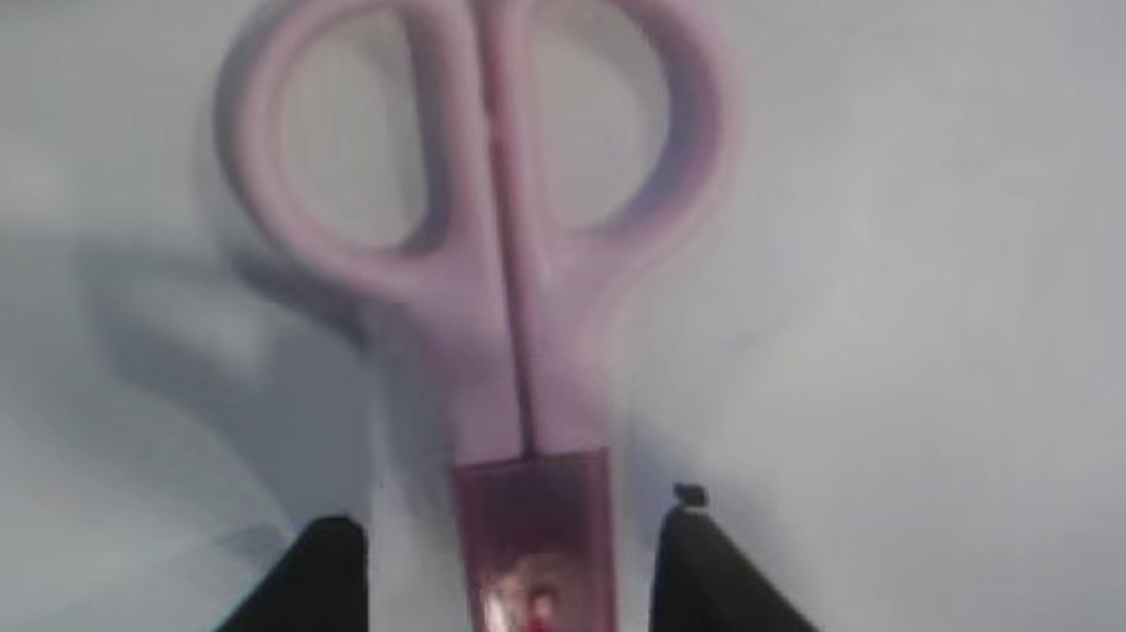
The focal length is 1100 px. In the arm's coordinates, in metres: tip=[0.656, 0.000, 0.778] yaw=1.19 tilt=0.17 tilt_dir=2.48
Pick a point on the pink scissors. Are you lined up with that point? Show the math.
Pink scissors: pixel (492, 249)
Going straight down, the gripper lands at: (511, 579)
Gap right in the picture ≈ -0.002 m
Gap up in the picture ≈ 0.037 m
Picture right, in the arm's axes = (cos(yaw), sin(yaw)) = (cos(1.19), sin(1.19)) = (0.372, 0.928)
Picture up, in the arm's axes = (-sin(yaw), cos(yaw)) = (-0.928, 0.372)
Move = gap right · picture right + gap up · picture up = -0.002 · (0.372, 0.928) + 0.037 · (-0.928, 0.372) = (-0.035, 0.012) m
Goal = tip + move = (0.656, 0.000) + (-0.035, 0.012) = (0.621, 0.012) m
Length of the move = √((-0.035)² + 0.012²) = 0.037 m
Lined up (within 0.02 m)? 0.037 ≥ 0.02, so no
